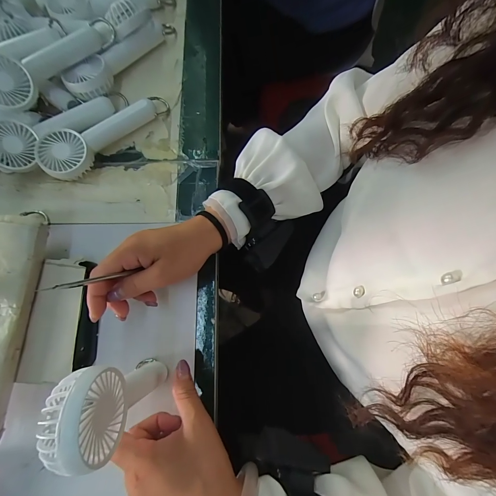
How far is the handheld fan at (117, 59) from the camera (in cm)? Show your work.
Endpoints: (69, 92), (175, 29)
Physical size ~ 16.1 cm
Size in pixels = sqrt((175 - 69)**2 + (92 - 29)**2) = 123 px
Focal length ~ 270 px
Depth = focal length * physical size / size in pixels = 270 * 16.1 / 123 = 35.3 cm
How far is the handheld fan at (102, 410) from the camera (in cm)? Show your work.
Endpoints: (145, 361), (64, 476)
Physical size ~ 11.3 cm
Size in pixels = sqrt((145 - 64)**2 + (476 - 361)**2) = 141 px
Depth = focal length * physical size / size in pixels = 270 * 11.3 / 141 = 21.6 cm
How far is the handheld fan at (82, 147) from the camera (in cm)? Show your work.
Endpoints: (36, 160), (169, 112)
Physical size ~ 17.4 cm
Size in pixels = sqrt((169 - 36)**2 + (160 - 112)**2) = 141 px
Depth = focal length * physical size / size in pixels = 270 * 17.4 / 141 = 33.3 cm
